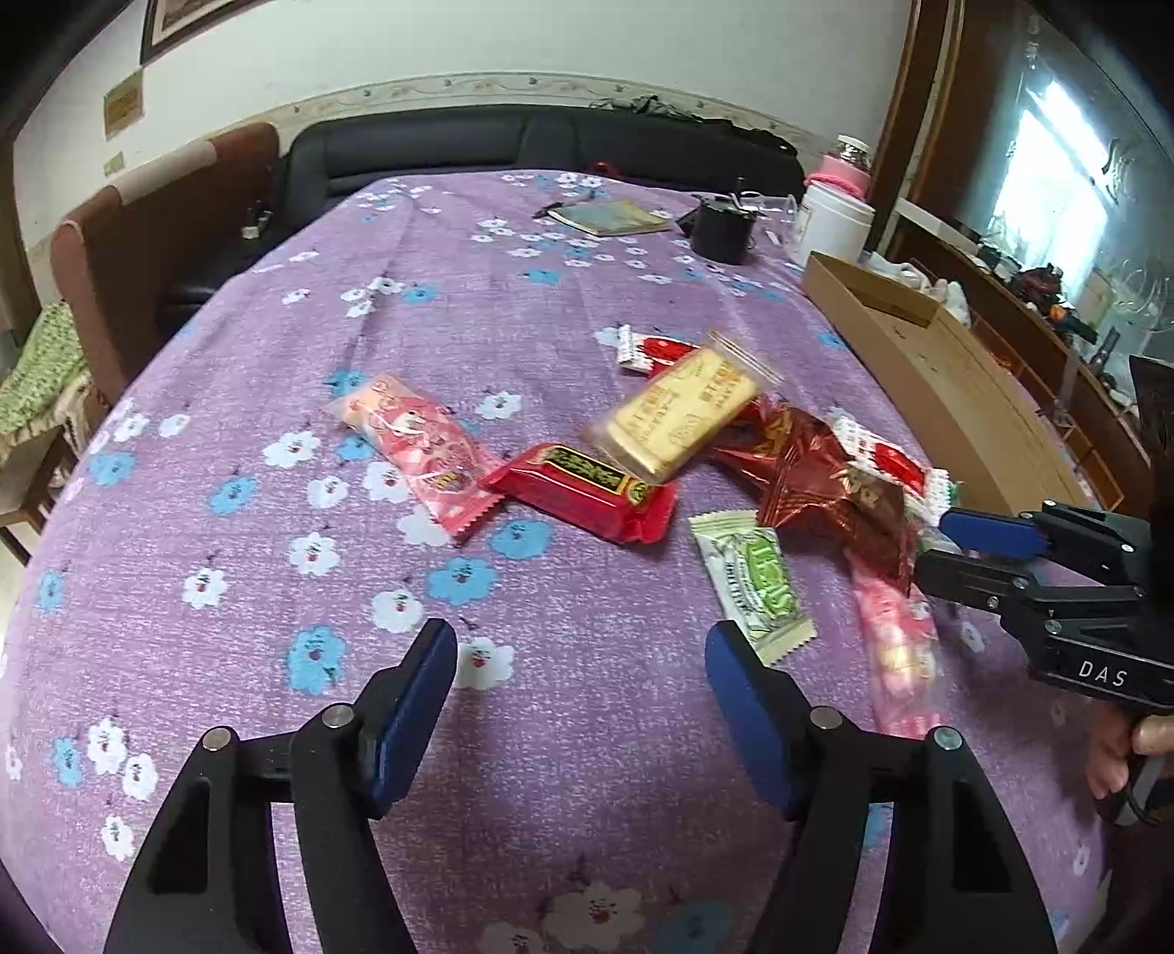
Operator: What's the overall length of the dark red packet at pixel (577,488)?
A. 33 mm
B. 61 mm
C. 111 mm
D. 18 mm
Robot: B
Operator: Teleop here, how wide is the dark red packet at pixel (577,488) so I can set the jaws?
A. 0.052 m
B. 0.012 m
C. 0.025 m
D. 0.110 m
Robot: C
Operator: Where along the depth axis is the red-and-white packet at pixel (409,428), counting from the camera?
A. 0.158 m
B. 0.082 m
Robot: A
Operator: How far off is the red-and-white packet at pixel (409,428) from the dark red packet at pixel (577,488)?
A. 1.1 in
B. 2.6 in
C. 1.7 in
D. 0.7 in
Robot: B
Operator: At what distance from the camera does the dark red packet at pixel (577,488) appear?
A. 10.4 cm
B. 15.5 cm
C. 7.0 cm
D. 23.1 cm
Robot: B
